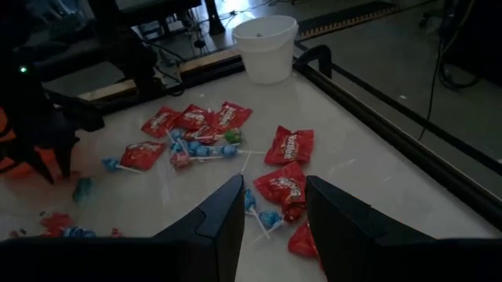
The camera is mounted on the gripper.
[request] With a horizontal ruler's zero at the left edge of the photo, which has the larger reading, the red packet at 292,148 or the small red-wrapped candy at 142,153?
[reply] the red packet
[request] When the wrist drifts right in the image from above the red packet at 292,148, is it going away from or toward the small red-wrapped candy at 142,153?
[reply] away from
